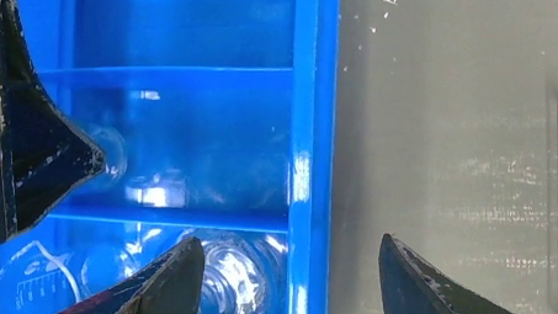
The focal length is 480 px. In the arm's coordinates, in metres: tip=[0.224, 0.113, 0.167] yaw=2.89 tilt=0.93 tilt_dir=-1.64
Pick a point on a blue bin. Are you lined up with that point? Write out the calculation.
Blue bin: at (177, 3)
Going straight down, the gripper lands at: (352, 223)
Error right in the image ~ -0.116 m
Error up in the image ~ 0.145 m
Image right, in the arm's axes = (cos(yaw), sin(yaw)) = (cos(2.89), sin(2.89)) = (-0.969, 0.249)
Image up, in the arm's axes = (-sin(yaw), cos(yaw)) = (-0.249, -0.969)
Move = error right * image right + error up * image up = -0.116 * (-0.969, 0.249) + 0.145 * (-0.249, -0.969) = (0.076, -0.169) m
Target = tip + move = (0.224, 0.113) + (0.076, -0.169) = (0.300, -0.056) m
Distance to move = sqrt(0.076**2 + (-0.169)**2) = 0.185 m
Lined up (within 0.02 m)? 0.185 >= 0.02, so no
